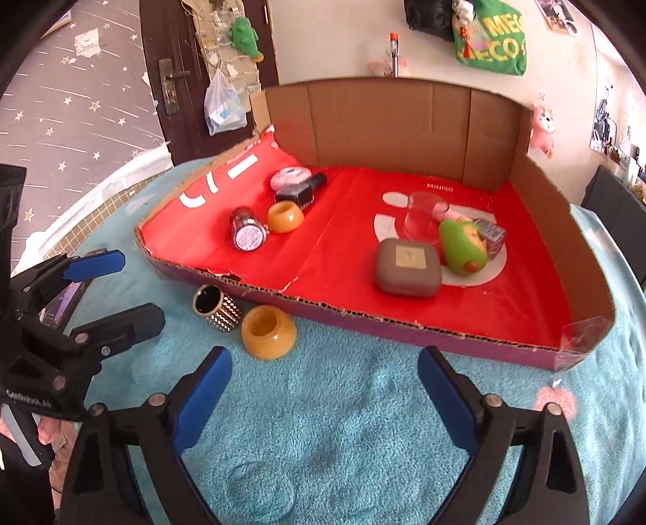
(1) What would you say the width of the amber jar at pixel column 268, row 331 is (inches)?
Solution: 1.4 inches
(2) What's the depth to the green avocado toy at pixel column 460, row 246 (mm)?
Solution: 159 millimetres
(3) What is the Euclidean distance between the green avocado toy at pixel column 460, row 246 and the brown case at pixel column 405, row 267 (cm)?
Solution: 4.6 centimetres
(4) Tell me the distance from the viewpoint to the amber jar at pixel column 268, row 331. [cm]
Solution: 15.5 centimetres
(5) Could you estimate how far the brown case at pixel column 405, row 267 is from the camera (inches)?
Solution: 6.4 inches
